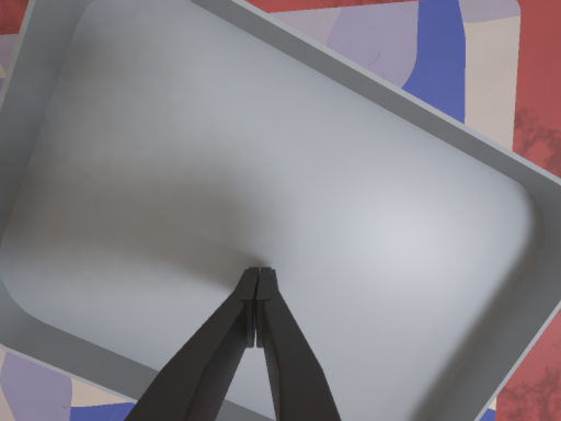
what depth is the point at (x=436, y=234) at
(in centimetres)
14.9 centimetres
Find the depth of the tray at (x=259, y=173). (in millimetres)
143 millimetres
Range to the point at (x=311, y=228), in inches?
5.8 inches
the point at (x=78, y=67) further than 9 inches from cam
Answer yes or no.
no
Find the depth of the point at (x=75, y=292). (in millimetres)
153 millimetres
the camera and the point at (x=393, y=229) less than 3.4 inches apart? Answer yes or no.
no
